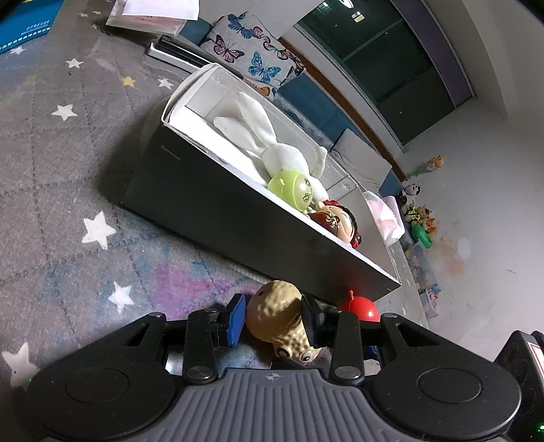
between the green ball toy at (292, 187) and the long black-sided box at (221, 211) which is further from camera the green ball toy
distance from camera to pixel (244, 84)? 249 millimetres
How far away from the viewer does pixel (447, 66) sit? 1860 millimetres
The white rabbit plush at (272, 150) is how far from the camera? 288 millimetres
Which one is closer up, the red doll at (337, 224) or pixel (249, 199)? pixel (249, 199)
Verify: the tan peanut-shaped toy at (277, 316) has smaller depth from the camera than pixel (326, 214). yep
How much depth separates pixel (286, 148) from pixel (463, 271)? 1411 millimetres
